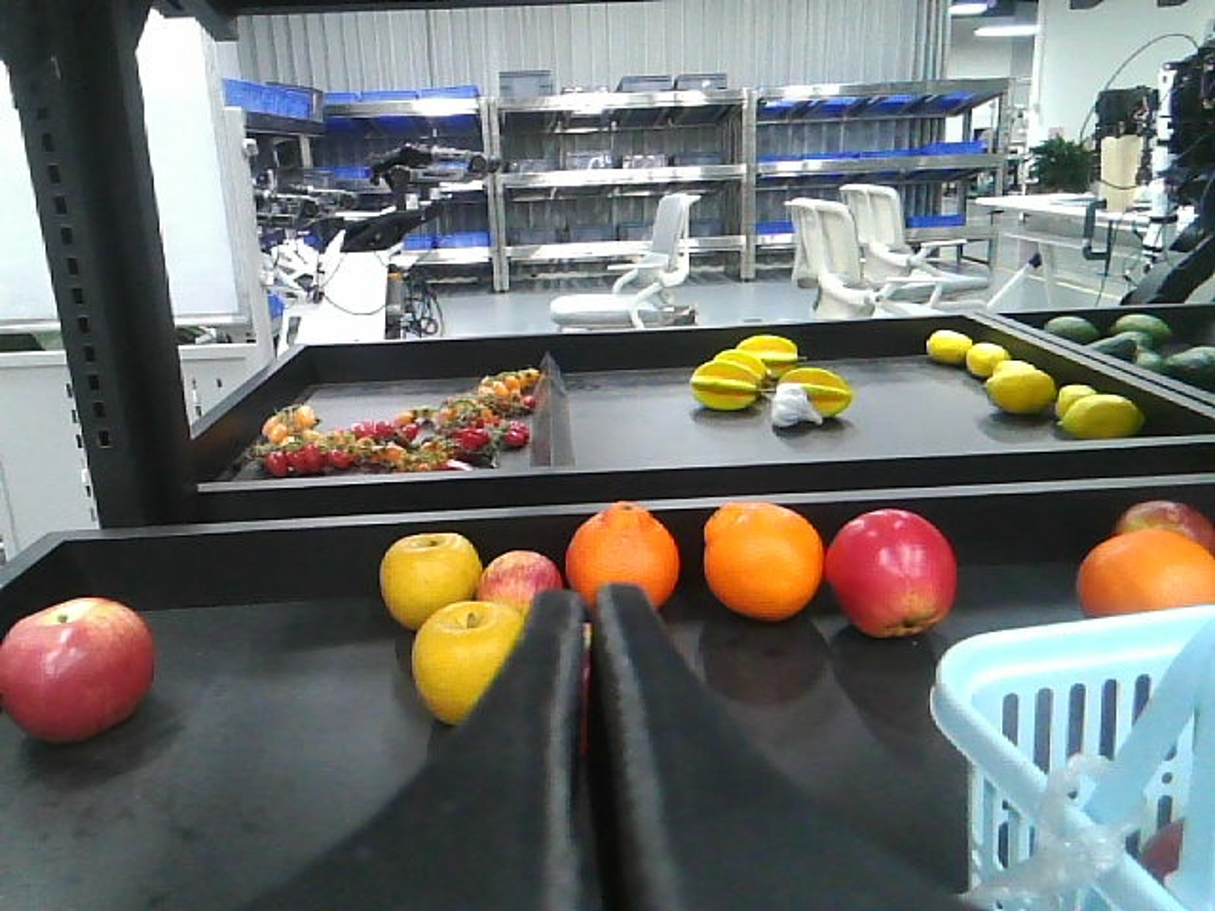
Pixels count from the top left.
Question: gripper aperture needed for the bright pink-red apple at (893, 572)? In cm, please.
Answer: Somewhere near 9.3 cm.

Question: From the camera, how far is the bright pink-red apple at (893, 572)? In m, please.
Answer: Approximately 0.684 m.

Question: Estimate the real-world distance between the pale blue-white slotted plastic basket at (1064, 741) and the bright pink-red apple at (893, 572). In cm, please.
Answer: Looks like 26.2 cm.

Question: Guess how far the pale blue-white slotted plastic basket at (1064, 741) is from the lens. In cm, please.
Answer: Depth: 42.3 cm.

